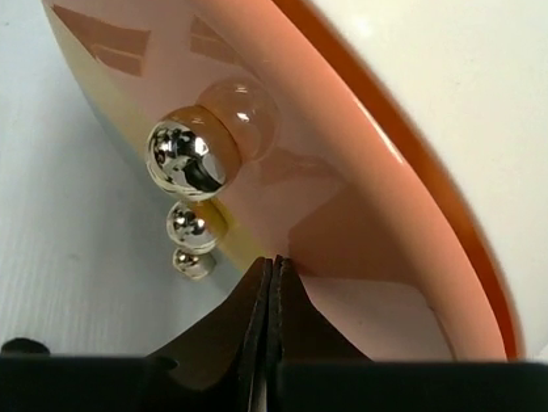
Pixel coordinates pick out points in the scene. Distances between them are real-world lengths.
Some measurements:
Euclidean pixel (450, 309)–pixel (504, 114):
4.0 centimeters.
Euclidean pixel (188, 189)–pixel (223, 227):
6.7 centimeters.
Euclidean pixel (481, 225)–pixel (463, 108):
2.3 centimeters.
depth order pixel (481, 225) vs pixel (188, 189) - farther:
Pixel (188, 189).
farther from camera (pixel (223, 227) vs pixel (504, 114)):
Pixel (223, 227).
